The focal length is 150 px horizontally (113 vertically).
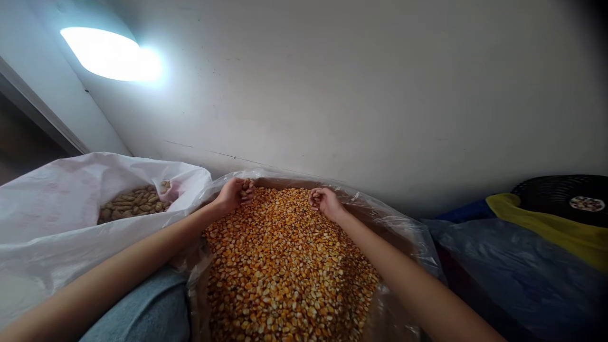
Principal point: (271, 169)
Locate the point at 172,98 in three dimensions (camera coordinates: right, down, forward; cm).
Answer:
(-25.0, -23.9, 37.9)

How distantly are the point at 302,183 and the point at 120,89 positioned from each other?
0.599 meters

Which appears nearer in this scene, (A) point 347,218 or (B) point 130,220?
(B) point 130,220

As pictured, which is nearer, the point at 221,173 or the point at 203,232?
the point at 203,232

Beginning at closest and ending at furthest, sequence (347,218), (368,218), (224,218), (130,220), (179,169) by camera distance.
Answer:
(130,220) < (347,218) < (224,218) < (368,218) < (179,169)

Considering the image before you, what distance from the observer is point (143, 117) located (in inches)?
17.71

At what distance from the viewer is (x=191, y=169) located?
506mm

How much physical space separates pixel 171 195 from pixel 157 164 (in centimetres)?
14.9

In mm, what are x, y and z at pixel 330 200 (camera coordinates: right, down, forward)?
(132, 92, 334)

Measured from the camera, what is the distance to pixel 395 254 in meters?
0.227

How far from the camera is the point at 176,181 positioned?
502mm

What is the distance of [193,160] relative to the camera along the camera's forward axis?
0.537 meters

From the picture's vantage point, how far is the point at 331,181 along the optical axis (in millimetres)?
435

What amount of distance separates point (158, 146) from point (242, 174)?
0.368 meters

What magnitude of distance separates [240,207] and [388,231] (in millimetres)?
363

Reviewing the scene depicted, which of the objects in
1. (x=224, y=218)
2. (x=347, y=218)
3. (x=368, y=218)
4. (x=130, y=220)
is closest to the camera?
(x=130, y=220)

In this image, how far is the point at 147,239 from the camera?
0.224m

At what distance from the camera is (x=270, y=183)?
419 millimetres

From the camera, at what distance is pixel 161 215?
0.270m

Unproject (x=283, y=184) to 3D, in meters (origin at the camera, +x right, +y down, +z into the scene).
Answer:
(0.034, 0.056, 0.428)

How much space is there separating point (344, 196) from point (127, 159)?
0.624m

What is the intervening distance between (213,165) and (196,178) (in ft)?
0.272
